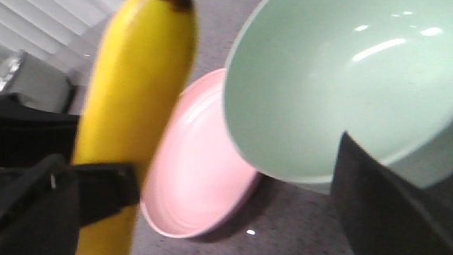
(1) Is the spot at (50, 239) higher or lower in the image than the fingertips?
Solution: Lower.
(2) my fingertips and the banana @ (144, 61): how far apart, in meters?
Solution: 0.057 m.
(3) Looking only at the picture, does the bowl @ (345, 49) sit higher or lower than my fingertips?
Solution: Higher.
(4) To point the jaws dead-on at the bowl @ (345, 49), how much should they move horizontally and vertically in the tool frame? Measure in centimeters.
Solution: Right: 12.9 cm, down: 3.3 cm.
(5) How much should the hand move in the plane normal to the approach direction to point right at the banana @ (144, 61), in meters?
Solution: Left: 0.023 m, up: 0.020 m.
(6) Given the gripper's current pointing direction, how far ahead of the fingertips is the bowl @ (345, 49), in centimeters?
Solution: 23.8 cm.
